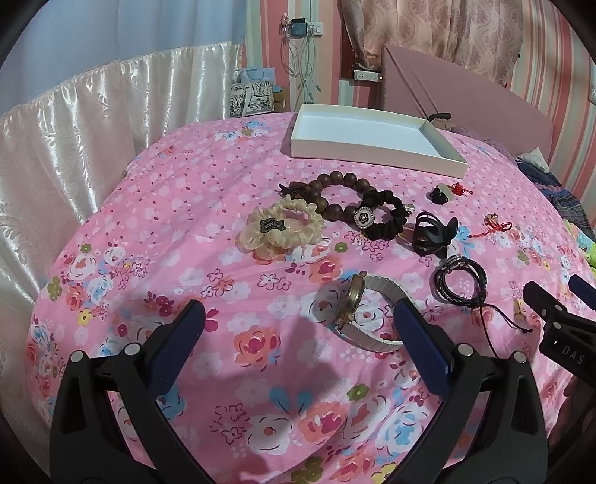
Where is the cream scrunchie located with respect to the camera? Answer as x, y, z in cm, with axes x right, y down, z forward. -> (-1.5, -0.8, 23.4)
